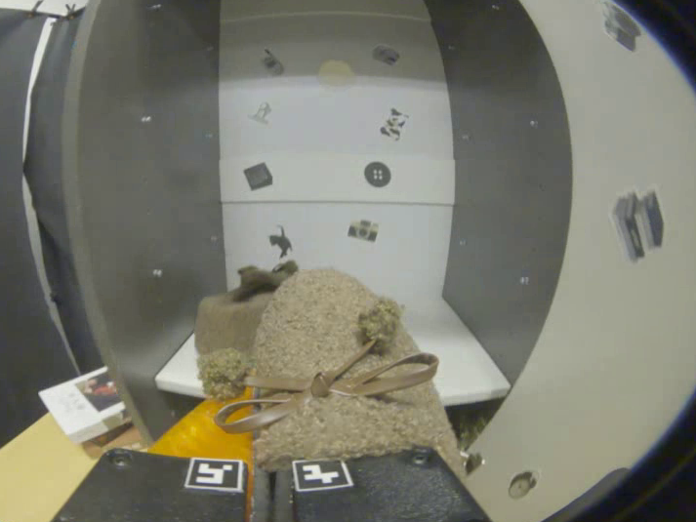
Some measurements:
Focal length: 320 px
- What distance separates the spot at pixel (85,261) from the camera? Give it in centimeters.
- It's roughly 16.0 centimeters from the lens.
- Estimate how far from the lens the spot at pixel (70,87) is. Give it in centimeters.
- Estimated at 11.8 centimeters.
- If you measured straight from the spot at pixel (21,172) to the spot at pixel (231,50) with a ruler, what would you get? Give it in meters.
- About 0.770 meters apart.
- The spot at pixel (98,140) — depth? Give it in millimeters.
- 161 millimeters, roughly.
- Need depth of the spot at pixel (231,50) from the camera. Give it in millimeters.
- Depth: 375 millimeters.
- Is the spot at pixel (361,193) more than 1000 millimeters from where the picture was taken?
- no
